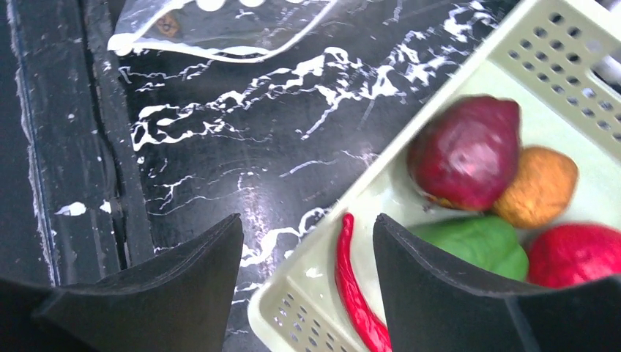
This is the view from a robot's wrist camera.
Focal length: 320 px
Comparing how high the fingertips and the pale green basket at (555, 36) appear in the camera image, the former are lower.
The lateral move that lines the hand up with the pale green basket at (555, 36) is 0.181 m right.
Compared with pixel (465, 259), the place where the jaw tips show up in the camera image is higher.
